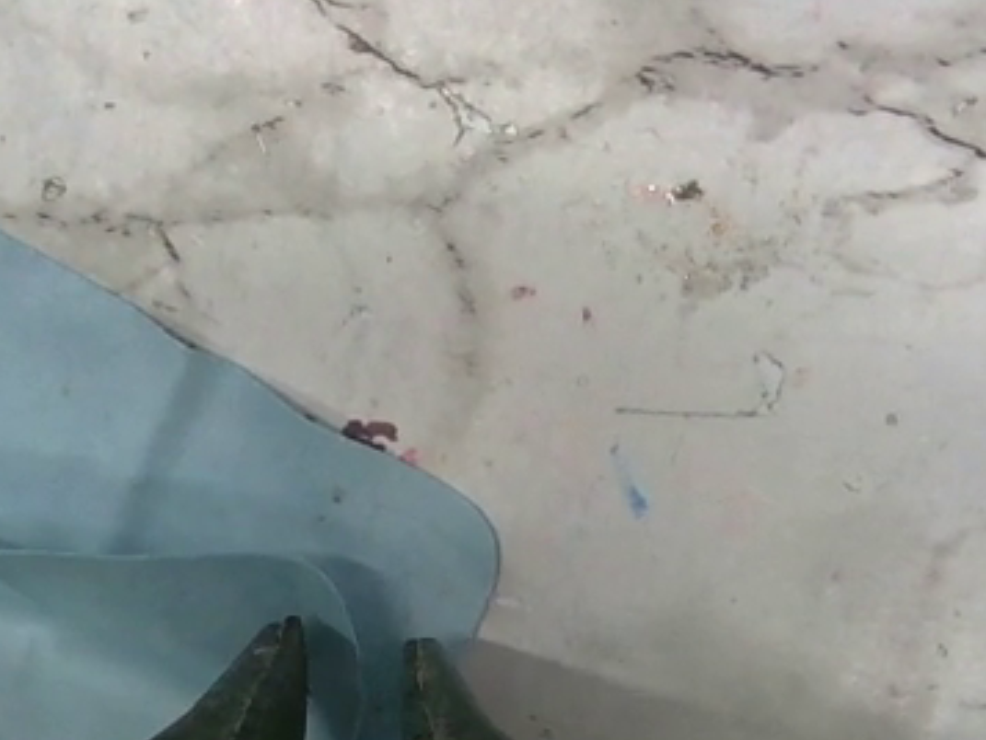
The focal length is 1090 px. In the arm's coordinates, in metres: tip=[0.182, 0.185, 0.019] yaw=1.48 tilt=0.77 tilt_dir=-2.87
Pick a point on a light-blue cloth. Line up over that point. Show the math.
Light-blue cloth: at (42, 509)
Going straight down, the gripper lands at: (363, 656)
Offset right in the picture ≈ -0.053 m
Offset up in the picture ≈ 0.019 m
Picture right, in the arm's axes = (cos(yaw), sin(yaw)) = (cos(1.48), sin(1.48)) = (0.091, 0.996)
Picture up, in the arm's axes = (-sin(yaw), cos(yaw)) = (-0.996, 0.091)
Move = offset right · picture right + offset up · picture up = -0.053 · (0.091, 0.996) + 0.019 · (-0.996, 0.091) = (-0.024, -0.051) m
Goal = tip + move = (0.182, 0.185) + (-0.024, -0.051) = (0.158, 0.134) m
Length of the move = √((-0.024)² + (-0.051)²) = 0.056 m
Already lined up (within 0.02 m)? 0.056 ≥ 0.02, so no
